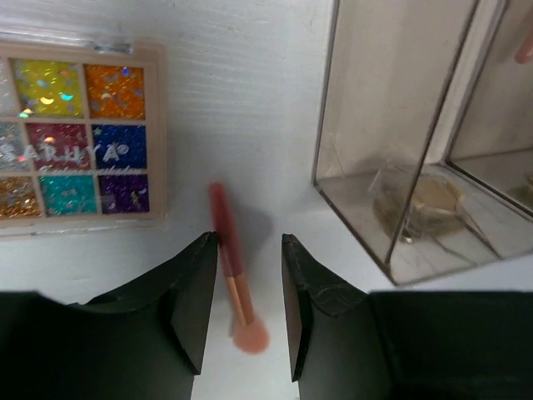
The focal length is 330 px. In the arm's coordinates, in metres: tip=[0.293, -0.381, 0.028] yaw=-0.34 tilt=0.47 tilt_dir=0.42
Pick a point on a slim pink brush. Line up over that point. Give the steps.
Slim pink brush: pixel (230, 267)
Where the gripper would land: (241, 226)
Error right in the picture ~ -0.008 m
Error up in the picture ~ -0.021 m
Picture right, in the arm's axes = (cos(yaw), sin(yaw)) = (cos(-0.34), sin(-0.34)) = (0.943, -0.333)
Picture up, in the arm's axes = (-sin(yaw), cos(yaw)) = (0.333, 0.943)
Move = error right * picture right + error up * picture up = -0.008 * (0.943, -0.333) + (-0.021) * (0.333, 0.943) = (-0.015, -0.017) m
Target = tip + move = (0.293, -0.381) + (-0.015, -0.017) = (0.278, -0.398) m
Length of the move = sqrt((-0.015)**2 + (-0.017)**2) = 0.023 m
Lined up before moving (within 0.02 m)? 0.023 >= 0.02, so no
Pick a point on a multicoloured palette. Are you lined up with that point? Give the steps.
Multicoloured palette: pixel (75, 137)
Where the gripper would land: (241, 226)
Error right in the picture ~ -0.058 m
Error up in the picture ~ 0.054 m
Picture right, in the arm's axes = (cos(yaw), sin(yaw)) = (cos(-0.34), sin(-0.34)) = (0.943, -0.333)
Picture up, in the arm's axes = (-sin(yaw), cos(yaw)) = (0.333, 0.943)
Move = error right * picture right + error up * picture up = -0.058 * (0.943, -0.333) + 0.054 * (0.333, 0.943) = (-0.037, 0.070) m
Target = tip + move = (0.293, -0.381) + (-0.037, 0.070) = (0.256, -0.311) m
Length of the move = sqrt((-0.037)**2 + 0.070**2) = 0.079 m
Lined up (within 0.02 m)? 0.079 >= 0.02, so no
